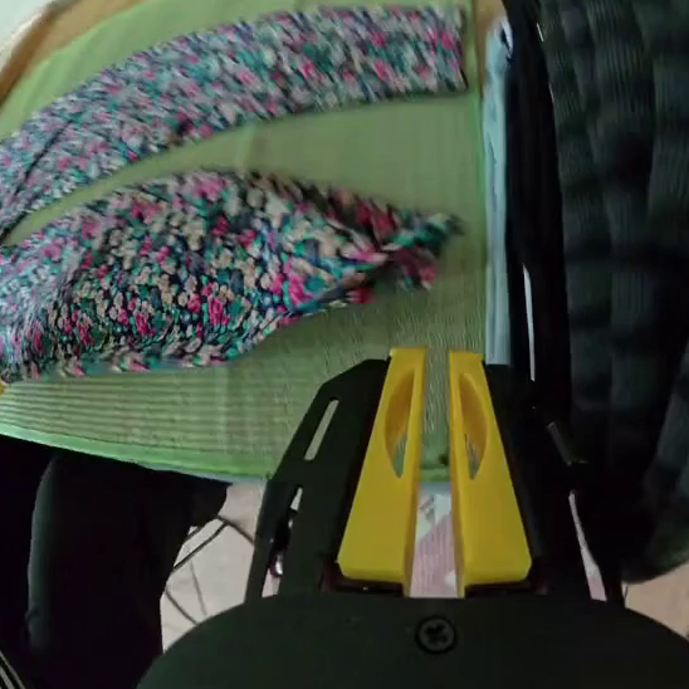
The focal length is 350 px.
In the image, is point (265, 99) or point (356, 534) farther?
point (265, 99)

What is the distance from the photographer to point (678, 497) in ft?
0.178

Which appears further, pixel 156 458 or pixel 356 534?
pixel 156 458

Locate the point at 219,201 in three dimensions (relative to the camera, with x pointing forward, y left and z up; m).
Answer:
(0.277, 0.106, 0.115)

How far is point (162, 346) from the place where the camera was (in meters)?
0.275

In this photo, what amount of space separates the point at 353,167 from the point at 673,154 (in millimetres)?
255

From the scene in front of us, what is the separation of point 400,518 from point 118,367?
1.017ft

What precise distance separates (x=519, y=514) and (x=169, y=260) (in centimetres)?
30.2

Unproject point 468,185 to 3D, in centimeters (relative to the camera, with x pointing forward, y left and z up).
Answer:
(25.4, -9.2, 12.8)

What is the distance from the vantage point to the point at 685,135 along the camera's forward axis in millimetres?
48

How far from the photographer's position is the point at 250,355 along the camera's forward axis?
0.900 ft

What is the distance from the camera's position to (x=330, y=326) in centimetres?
26.2

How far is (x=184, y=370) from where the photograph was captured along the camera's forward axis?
28.6 cm

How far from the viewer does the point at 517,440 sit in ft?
0.246

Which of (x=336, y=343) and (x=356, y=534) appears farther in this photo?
(x=336, y=343)

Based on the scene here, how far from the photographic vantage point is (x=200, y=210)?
0.280 meters

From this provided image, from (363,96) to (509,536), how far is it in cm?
34.2

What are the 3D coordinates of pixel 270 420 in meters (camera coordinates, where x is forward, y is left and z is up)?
(0.264, 0.057, -0.056)

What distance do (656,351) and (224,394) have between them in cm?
27.5

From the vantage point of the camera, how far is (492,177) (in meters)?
0.245

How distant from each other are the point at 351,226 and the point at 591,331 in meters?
0.194
